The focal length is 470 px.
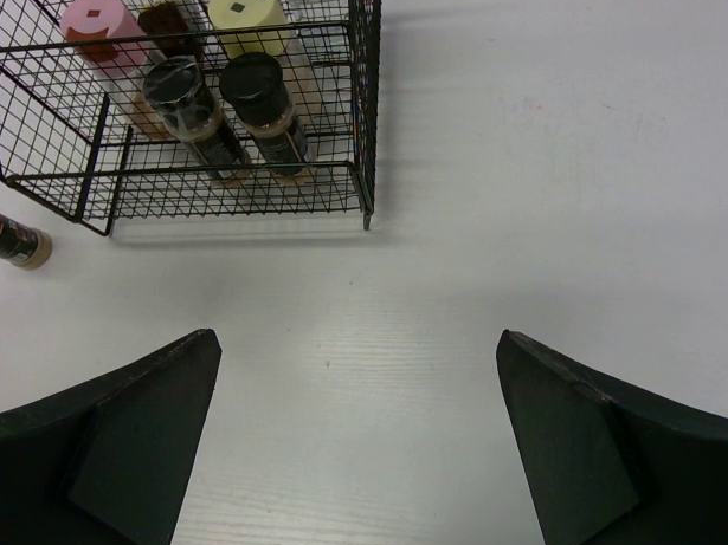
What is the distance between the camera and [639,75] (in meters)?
0.404

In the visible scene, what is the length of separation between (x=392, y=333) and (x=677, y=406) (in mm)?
283

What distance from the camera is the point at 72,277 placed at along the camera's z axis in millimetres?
418

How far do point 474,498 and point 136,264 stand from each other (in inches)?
13.31

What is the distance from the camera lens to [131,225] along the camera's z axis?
1.400 ft

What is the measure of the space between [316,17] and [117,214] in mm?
275

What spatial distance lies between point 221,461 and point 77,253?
0.783ft

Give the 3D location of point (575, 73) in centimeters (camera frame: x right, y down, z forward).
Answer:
(18.7, -17.6, 41.3)

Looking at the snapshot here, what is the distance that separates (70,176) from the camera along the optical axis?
0.310 m

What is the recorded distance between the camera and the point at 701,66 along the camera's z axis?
0.399 m

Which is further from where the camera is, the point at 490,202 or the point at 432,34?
the point at 432,34

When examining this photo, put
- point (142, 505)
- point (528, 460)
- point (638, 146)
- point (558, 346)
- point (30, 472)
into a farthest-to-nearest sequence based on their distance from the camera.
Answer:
point (638, 146)
point (558, 346)
point (528, 460)
point (142, 505)
point (30, 472)

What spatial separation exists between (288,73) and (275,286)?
166mm

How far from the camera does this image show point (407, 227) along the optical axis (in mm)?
391

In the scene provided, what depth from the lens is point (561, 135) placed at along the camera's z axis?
397mm

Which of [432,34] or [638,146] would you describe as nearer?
[638,146]

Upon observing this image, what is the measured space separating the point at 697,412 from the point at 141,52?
0.381 meters

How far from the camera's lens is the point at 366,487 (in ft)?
1.094

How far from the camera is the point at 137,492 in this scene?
0.096 metres

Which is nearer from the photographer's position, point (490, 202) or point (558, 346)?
point (558, 346)

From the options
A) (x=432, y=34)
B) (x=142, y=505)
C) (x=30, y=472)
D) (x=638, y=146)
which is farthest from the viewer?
(x=432, y=34)

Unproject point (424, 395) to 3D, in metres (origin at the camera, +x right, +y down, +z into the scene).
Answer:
(0.045, 0.092, 0.348)

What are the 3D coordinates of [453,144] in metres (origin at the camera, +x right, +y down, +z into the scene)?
(0.078, -0.112, 0.408)
